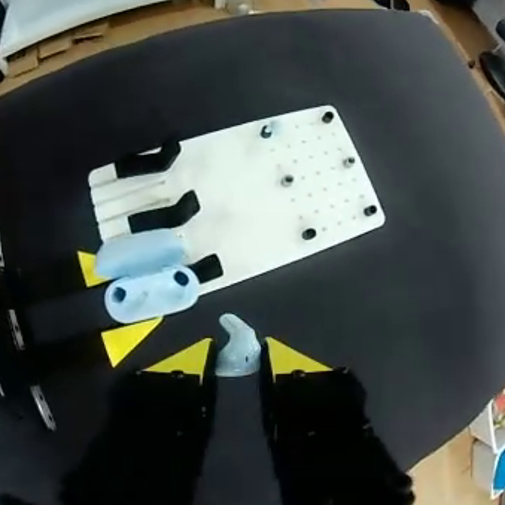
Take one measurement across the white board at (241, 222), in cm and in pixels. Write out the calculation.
Physical span ≈ 15.7 cm
Edges: (213, 133), (258, 274)
Span in pixels = √((258 − 213)² + (274 − 133)²) = 148 px
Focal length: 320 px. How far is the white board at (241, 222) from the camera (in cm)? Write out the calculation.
Depth = focal length × physical span / span in pixels = 320 × 15.7 / 148 = 33.9 cm
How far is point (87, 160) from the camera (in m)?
0.311
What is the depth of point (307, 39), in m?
0.390
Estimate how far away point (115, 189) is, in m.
0.304
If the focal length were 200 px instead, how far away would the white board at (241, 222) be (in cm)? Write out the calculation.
Depth = focal length × physical span / span in pixels = 200 × 15.7 / 148 = 21.2 cm
